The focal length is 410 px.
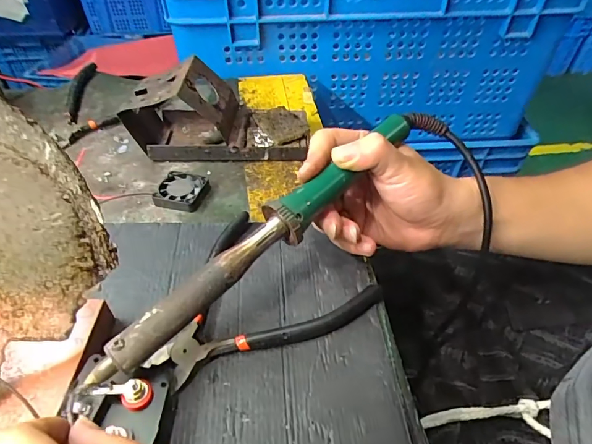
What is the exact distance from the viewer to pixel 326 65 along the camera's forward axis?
0.577 m

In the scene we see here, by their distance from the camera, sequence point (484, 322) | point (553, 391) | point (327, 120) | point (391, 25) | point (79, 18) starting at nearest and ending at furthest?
1. point (553, 391)
2. point (484, 322)
3. point (391, 25)
4. point (327, 120)
5. point (79, 18)

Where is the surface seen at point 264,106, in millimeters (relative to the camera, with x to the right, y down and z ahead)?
(-39, -143, 510)

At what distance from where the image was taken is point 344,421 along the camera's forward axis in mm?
236

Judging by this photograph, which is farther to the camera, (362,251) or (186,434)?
(362,251)

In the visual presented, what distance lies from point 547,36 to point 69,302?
0.655 metres

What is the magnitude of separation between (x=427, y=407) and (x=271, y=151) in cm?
29.8

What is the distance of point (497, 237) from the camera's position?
1.058ft

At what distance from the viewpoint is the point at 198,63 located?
1.292 ft

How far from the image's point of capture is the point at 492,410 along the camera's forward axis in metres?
0.362

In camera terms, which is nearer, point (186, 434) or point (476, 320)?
point (186, 434)

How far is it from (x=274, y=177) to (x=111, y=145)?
18.2 cm

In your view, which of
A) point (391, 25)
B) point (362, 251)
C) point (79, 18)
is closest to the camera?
point (362, 251)

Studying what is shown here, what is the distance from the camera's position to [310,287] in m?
0.305

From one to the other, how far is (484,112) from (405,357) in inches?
16.34

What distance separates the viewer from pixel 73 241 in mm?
230

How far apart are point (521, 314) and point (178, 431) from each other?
352 mm

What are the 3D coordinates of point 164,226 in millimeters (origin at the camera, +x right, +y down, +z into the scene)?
(-112, 3, 351)

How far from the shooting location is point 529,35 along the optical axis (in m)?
0.563

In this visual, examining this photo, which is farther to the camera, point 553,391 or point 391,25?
point 391,25

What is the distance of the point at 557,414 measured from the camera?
1.088 ft

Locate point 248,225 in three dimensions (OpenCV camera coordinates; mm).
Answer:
(-40, 3, 350)

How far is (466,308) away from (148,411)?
0.334 meters
